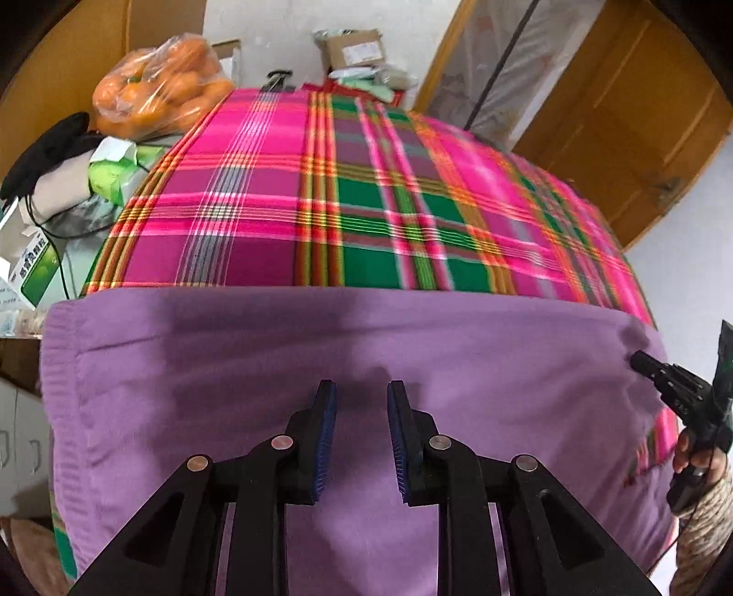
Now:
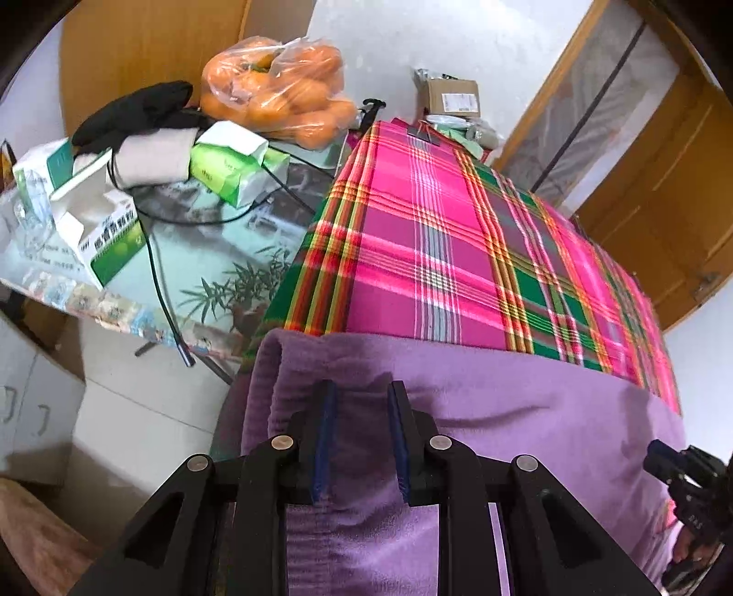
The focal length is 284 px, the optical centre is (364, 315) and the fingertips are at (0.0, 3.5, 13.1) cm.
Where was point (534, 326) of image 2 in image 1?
[353, 229]
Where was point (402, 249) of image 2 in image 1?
[193, 195]
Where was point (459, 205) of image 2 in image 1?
[284, 138]
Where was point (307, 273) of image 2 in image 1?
[109, 243]
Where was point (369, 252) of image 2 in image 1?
[161, 208]
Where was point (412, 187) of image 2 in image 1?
[233, 138]
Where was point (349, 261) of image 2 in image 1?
[142, 221]
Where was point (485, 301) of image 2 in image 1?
[277, 217]
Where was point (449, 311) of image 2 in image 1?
[222, 236]
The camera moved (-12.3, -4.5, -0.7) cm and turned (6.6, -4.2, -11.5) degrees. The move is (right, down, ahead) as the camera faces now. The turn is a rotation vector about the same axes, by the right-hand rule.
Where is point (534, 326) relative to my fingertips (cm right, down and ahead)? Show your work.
Same point in image 1: (353, 229)
Lens distortion: too large to triangulate
Depth ~ 20.1 cm
Right of the camera ~ 13.8 cm
Down from the camera ~ 0.9 cm
Offset = (right, down, depth) - fingertips = (13.8, 0.9, 20.1) - (0.0, 3.5, 13.1) = (13.8, -2.6, 7.0) cm
Between the fingers? no
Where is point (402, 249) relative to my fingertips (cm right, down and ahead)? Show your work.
Same point in image 1: (193, 195)
Lens distortion: too large to triangulate
Depth ~ 19.4 cm
Right of the camera = (x - centre x) * depth / focal length = (402 - 364) * 19.4 / 284 = 2.6 cm
Down from the camera = (y - centre y) * depth / focal length = (249 - 315) * 19.4 / 284 = -4.5 cm
Offset = (right, down, depth) - fingertips = (2.6, -4.5, 19.4) - (0.0, 3.5, 13.1) = (2.6, -8.0, 6.3) cm
Between the fingers? no
